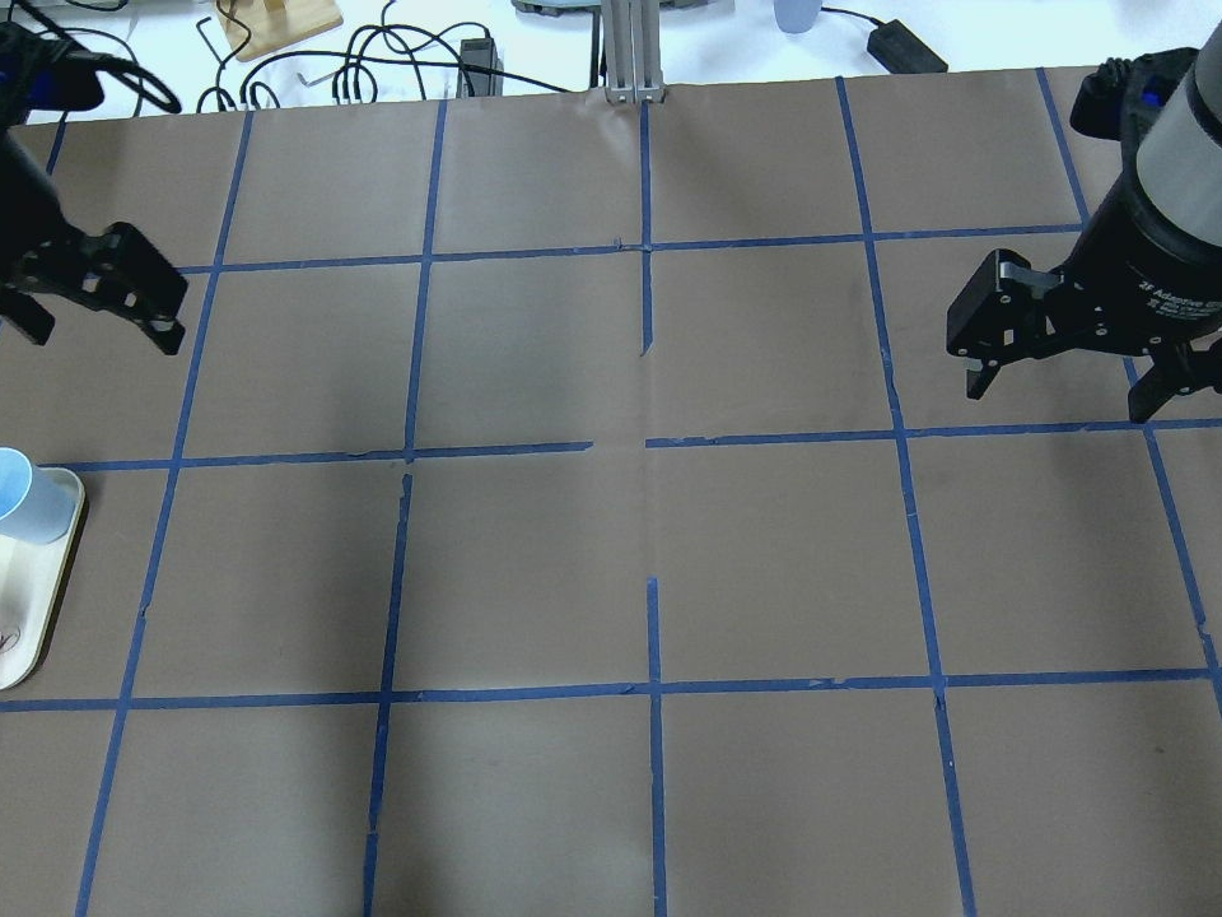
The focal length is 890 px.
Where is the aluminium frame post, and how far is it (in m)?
(632, 28), 0.970 m
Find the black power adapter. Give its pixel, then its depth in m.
(480, 71), 1.186 m
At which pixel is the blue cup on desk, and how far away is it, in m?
(792, 15), 1.188 m
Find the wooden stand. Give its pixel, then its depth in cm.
(252, 28), 125.9 cm
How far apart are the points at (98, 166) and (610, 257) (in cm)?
65.0
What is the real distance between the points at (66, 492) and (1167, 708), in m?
1.041
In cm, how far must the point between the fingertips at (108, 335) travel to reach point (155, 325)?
6.0
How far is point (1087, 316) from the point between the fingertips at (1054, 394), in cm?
9.4
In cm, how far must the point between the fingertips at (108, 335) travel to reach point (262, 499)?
32.1
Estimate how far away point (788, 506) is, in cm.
84.6
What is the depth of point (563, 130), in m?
1.056
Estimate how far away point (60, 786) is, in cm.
77.6
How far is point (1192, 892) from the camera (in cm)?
69.9
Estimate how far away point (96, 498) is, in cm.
89.6
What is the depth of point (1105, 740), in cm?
74.8
